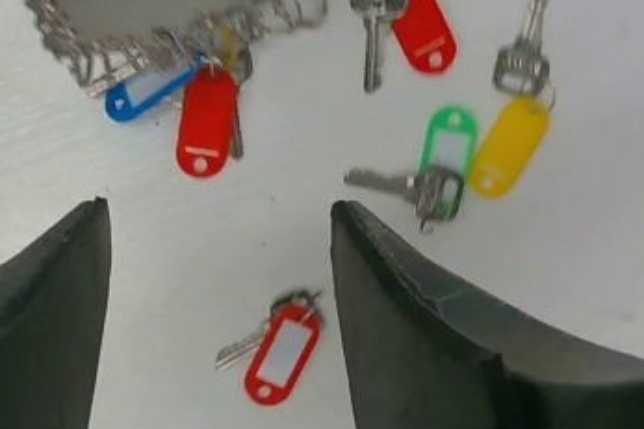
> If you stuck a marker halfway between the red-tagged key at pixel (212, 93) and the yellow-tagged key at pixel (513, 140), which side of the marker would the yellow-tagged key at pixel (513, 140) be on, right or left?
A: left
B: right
B: right
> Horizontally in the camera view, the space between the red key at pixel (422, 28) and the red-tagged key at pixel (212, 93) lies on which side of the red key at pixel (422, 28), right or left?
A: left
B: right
A: left
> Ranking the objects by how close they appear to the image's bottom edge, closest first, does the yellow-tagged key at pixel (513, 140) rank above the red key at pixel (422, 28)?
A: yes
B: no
A: yes
